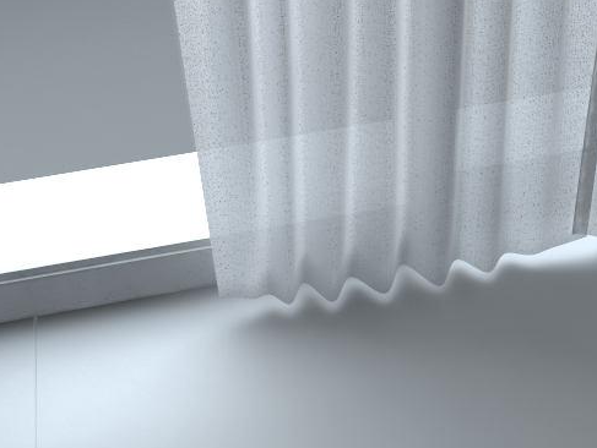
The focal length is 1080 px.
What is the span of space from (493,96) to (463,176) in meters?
0.19

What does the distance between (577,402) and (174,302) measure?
0.67m

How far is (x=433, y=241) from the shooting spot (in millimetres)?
1759

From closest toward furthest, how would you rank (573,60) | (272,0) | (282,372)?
(272,0)
(573,60)
(282,372)

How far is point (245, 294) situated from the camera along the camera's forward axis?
70.2 inches

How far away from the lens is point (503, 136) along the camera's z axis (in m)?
1.65

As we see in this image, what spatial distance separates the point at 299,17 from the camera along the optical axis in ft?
4.90

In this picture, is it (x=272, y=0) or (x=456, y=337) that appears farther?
(x=456, y=337)

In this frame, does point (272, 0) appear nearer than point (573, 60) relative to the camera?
Yes

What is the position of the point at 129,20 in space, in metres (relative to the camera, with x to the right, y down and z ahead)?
(-0.24, -0.29, 1.55)

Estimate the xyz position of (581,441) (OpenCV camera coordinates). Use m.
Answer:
(0.41, 0.31, 1.59)

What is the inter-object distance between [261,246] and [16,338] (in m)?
0.44

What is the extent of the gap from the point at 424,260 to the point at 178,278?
413 millimetres

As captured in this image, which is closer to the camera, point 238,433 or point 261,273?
point 238,433

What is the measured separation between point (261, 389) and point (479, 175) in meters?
0.48

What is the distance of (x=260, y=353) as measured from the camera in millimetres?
1748

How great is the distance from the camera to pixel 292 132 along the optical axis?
1.58m

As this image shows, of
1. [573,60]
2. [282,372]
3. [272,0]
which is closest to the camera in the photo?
[272,0]

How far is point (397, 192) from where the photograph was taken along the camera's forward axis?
5.60ft

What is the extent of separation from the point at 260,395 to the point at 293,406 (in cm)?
6

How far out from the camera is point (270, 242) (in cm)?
174

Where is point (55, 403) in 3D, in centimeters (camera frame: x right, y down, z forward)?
(-38, 28, 170)

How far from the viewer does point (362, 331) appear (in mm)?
1770
